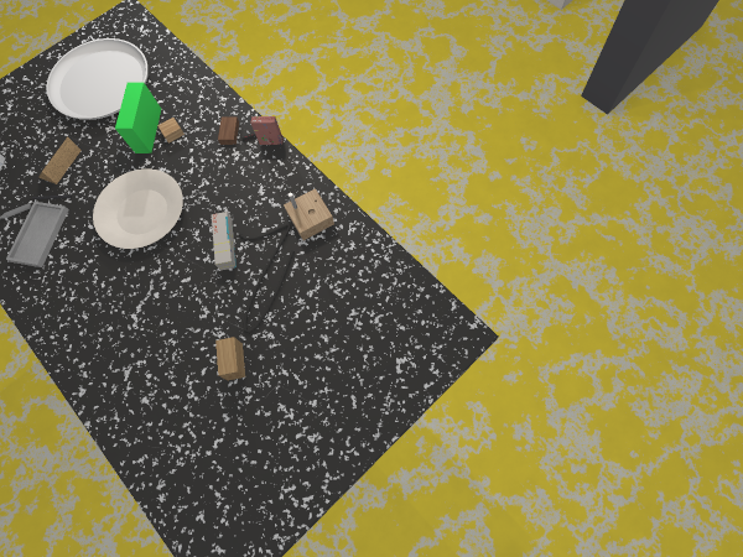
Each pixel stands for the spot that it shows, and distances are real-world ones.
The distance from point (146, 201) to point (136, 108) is 18.3 cm.
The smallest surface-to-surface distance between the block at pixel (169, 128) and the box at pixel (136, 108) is 1.2 cm.
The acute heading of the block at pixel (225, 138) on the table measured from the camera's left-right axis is 89 deg.
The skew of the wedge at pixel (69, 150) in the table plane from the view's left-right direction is 67 deg.
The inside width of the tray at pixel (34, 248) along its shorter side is 5.6 cm.
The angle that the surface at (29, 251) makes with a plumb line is 90 deg.
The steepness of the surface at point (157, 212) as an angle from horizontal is 0 deg.
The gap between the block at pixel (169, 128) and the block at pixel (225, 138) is 8.0 cm.
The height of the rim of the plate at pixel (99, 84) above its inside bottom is 1.7 cm.
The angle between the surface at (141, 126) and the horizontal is 90 deg.
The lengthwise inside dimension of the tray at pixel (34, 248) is 11.7 cm.
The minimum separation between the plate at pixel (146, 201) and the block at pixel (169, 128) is 7.8 cm.
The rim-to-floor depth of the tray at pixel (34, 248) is 0.9 cm.
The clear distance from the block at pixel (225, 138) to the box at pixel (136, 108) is 14.3 cm.
